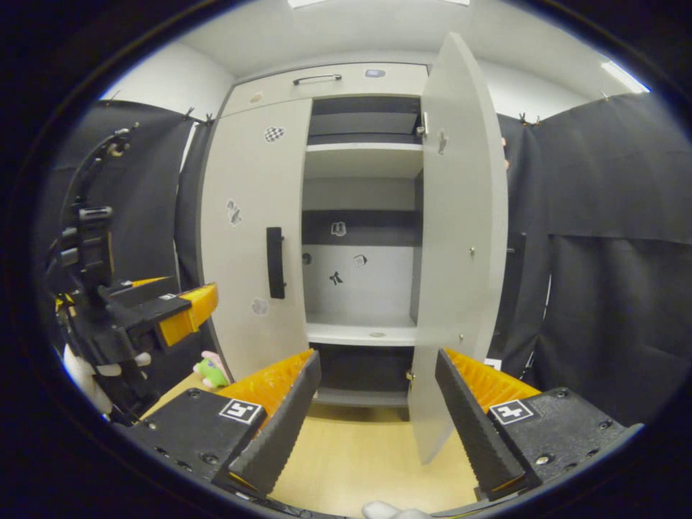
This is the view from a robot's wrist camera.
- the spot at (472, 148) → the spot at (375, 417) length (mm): 821
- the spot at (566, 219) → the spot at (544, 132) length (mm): 540
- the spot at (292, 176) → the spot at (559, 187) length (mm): 1112
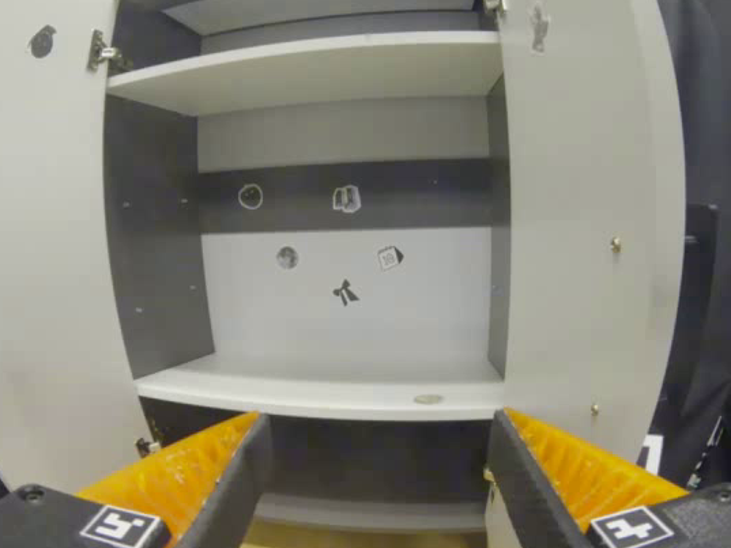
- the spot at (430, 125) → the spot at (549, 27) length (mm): 448
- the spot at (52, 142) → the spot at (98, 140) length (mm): 81
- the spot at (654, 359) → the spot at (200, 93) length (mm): 598
